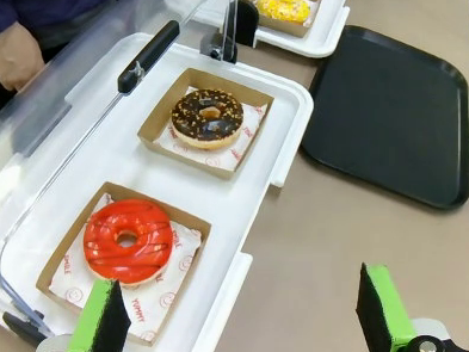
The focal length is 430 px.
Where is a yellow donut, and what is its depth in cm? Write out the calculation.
Location: (279, 4)
Opposite edges: (258, 0), (310, 10)
Size in pixels = √((310 − 258)² + (10 − 0)²) = 53 px
True size ≈ 9.3 cm
Depth = focal length × true size ÷ size in pixels = 430 × 9.3 ÷ 53 = 75.5 cm
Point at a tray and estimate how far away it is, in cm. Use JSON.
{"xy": [388, 128], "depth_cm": 60.5}
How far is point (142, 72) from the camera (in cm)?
33.5
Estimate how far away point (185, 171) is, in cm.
52.2
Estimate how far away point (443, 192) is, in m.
0.543
